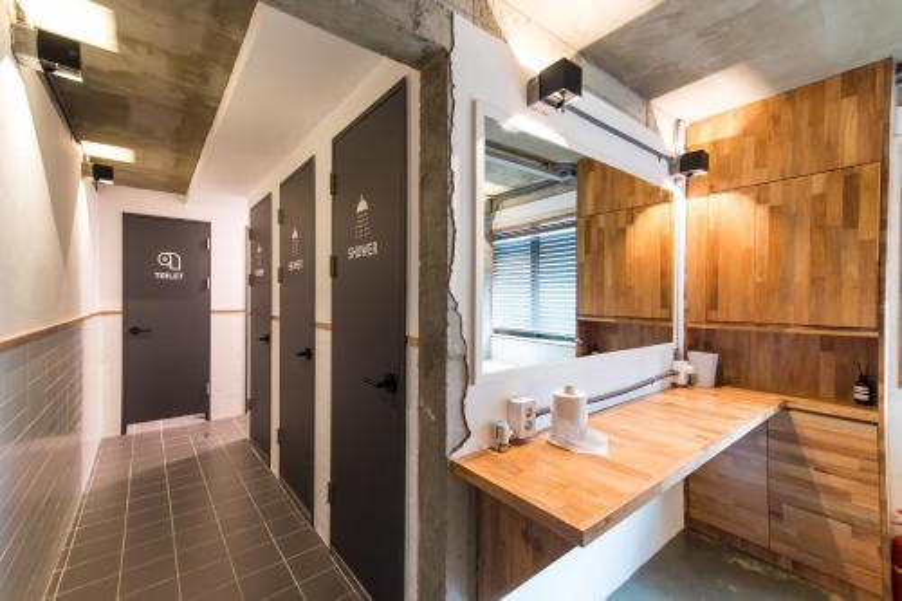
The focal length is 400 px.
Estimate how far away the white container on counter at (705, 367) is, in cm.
234.0
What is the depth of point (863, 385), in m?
1.913
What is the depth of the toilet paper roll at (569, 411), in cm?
139.5
